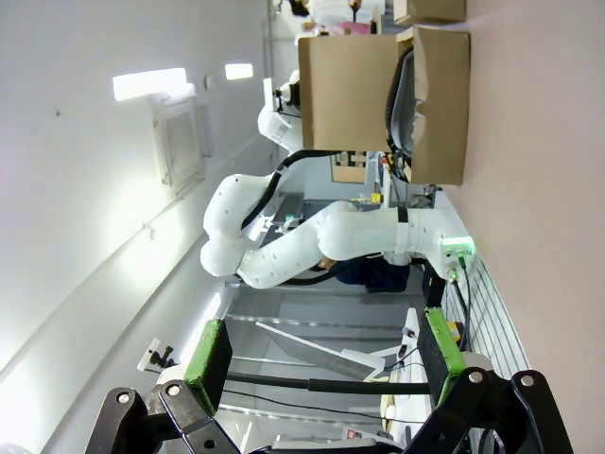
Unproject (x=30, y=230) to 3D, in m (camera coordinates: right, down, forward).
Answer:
(-1.449, -0.020, 1.431)

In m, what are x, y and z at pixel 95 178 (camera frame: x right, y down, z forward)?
(-1.344, -0.360, 1.933)

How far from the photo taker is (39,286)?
58.45 inches

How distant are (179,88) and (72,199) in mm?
1652

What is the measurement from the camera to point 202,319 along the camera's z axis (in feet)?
11.137

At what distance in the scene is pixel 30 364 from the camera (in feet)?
4.436

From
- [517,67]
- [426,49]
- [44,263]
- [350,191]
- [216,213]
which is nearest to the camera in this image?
[517,67]

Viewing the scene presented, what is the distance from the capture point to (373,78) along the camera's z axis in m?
0.660

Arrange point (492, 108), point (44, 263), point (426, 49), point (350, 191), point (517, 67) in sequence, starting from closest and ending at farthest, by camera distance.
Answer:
point (517, 67) → point (492, 108) → point (426, 49) → point (44, 263) → point (350, 191)

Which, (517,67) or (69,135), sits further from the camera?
(69,135)

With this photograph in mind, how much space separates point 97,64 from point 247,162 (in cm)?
298.8

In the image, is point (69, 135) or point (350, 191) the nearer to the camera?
point (69, 135)

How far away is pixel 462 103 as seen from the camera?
18.17 inches

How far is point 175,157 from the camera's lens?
292.7 centimetres

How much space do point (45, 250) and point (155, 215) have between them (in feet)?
3.821

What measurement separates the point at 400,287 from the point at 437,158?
8.823 feet

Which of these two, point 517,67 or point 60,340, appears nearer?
point 517,67

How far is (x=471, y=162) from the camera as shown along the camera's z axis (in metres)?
0.462

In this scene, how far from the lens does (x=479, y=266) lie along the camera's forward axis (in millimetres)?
734

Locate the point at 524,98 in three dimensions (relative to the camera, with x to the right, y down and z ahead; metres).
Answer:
(0.225, -0.137, 0.280)

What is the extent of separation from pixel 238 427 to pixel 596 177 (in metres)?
3.284

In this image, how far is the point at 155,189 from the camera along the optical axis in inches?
104.09

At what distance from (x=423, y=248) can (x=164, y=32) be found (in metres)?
2.925
